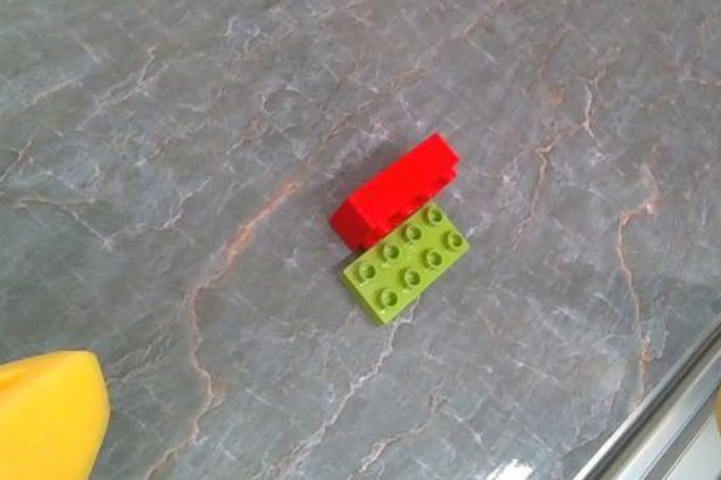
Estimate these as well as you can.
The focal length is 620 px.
- fingertips short of the red brick at (395, 192) after moving the gripper 27 cm forward?
- no
- would the gripper's fingertips end up beyond the lime brick at (406, 263) after going 40 cm forward?
- yes
